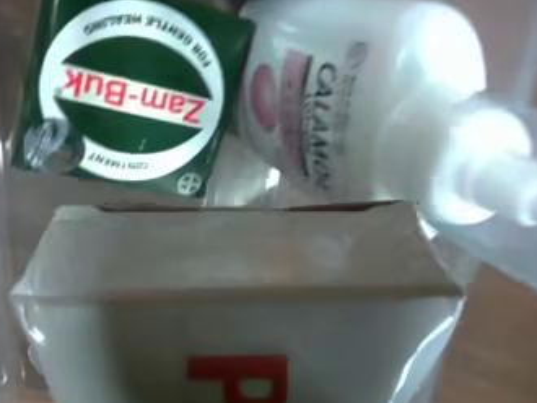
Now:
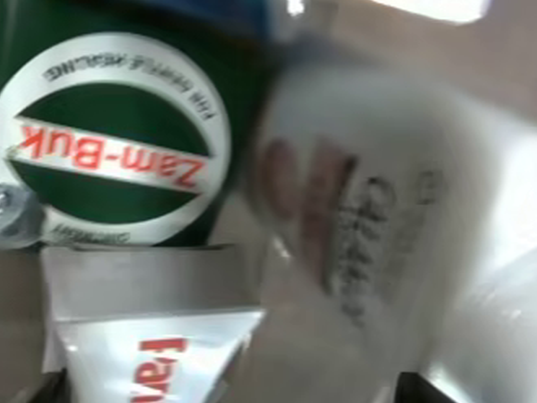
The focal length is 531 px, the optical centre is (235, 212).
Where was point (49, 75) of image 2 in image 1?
[86, 30]
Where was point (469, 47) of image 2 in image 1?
hidden
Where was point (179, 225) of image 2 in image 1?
[188, 155]
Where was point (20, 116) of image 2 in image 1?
[64, 62]
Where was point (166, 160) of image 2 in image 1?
[175, 99]
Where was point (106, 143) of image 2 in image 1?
[128, 85]
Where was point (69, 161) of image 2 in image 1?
[101, 99]
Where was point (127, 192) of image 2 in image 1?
[146, 126]
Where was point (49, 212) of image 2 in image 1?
[85, 142]
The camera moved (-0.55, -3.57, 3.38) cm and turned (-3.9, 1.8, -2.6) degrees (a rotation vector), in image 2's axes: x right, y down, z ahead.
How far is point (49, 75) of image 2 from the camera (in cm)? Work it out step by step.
Match in image 1: (86, 30)
Lens distortion: small
With the camera's turn undone = (86, 30) rotated by (3.9, -1.8, 2.6) degrees = (73, -21)
Parallax in y = -21 - 75 = -96 px
Pixels from centre = -21 - 212 = -233 px
Depth = (focal length * move down - pixels from centre * move ahead) / parallax = (531 * (-3.57) - (-233) * 3.38) / (-96) = (-1895.67 - (-787.54)) / (-96) = -1108.13 / (-96) = 11.5 cm
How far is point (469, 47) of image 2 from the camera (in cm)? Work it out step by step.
Match in image 1: hidden, so can't triangulate
Depth by eye ≈ 18.9 cm
